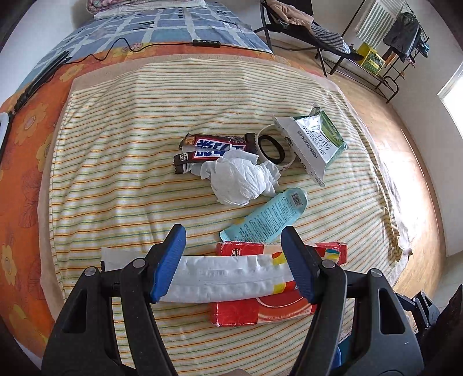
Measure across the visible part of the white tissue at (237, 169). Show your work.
Physical span ≈ 5.0 cm
Opposite edges: (231, 150), (248, 202)
Span in the image = √((248 - 231)² + (202 - 150)²) = 55 px
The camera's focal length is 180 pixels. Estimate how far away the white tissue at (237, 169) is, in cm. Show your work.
Distance = focal length · physical span / span in the image = 180 · 5.0 / 55 = 16.4 cm
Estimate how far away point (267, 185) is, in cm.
17.4
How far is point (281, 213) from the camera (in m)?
0.178
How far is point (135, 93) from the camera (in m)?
0.196
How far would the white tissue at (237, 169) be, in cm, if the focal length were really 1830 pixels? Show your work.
Distance = focal length · physical span / span in the image = 1830 · 5.0 / 55 = 166.4 cm
